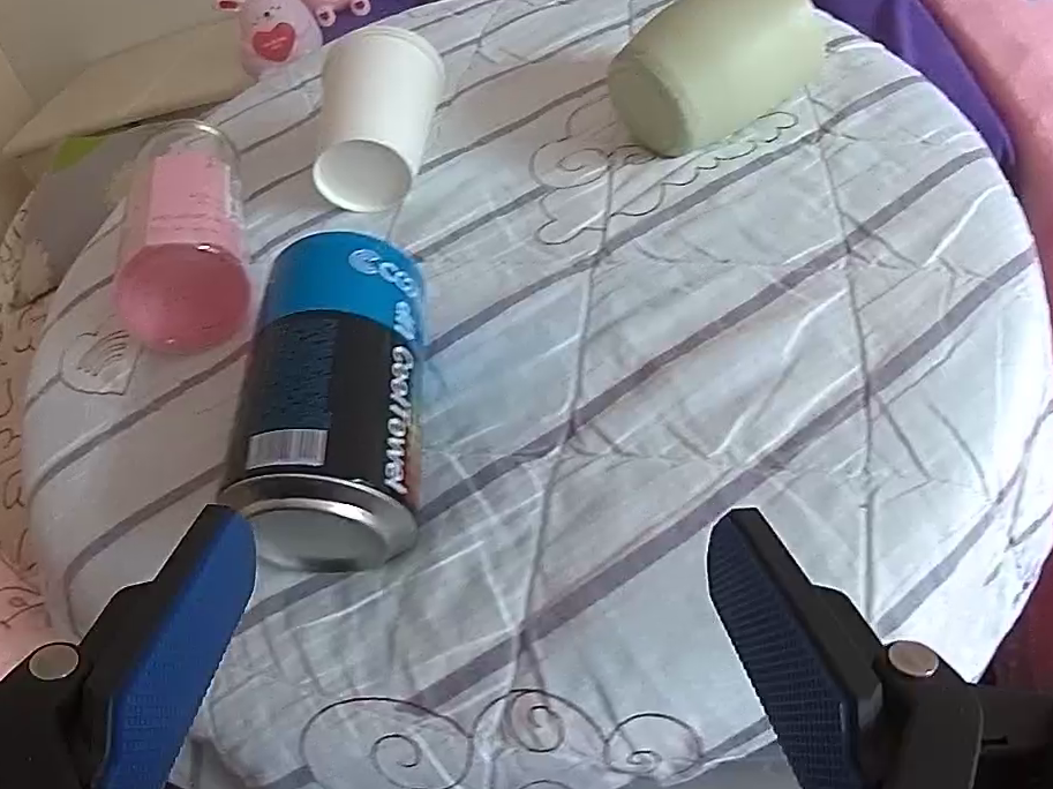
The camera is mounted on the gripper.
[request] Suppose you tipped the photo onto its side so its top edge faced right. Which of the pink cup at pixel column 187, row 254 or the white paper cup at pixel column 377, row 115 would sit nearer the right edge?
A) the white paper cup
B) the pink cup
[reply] A) the white paper cup
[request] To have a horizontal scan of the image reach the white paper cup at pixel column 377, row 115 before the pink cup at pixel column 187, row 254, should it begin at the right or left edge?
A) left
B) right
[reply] B) right
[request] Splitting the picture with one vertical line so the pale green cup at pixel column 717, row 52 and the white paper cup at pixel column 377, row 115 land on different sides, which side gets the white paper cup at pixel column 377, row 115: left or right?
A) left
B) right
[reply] A) left
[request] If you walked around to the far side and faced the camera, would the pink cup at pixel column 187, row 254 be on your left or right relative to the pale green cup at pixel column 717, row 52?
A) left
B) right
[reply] B) right
